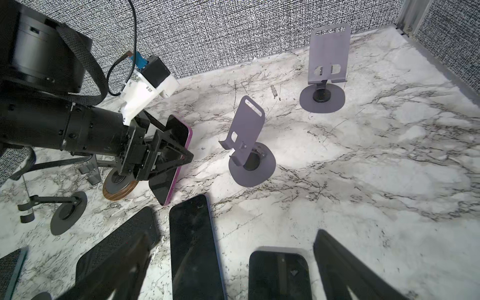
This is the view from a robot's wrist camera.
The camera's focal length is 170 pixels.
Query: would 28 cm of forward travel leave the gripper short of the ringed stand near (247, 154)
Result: nope
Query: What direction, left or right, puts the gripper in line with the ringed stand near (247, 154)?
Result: It's right for the ringed stand near (247, 154).
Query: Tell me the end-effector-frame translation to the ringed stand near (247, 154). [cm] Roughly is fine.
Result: In the tool frame, the offset from the fingertips to the ringed stand near (247, 154) is 2 cm right, 3 cm down and 15 cm forward.
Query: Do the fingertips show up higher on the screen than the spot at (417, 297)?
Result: Yep.
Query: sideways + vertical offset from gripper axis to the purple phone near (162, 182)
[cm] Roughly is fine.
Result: The gripper should go 13 cm left and 10 cm down.
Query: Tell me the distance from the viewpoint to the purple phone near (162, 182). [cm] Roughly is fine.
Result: 30 cm.
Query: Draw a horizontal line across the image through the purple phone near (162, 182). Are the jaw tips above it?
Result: Nope.
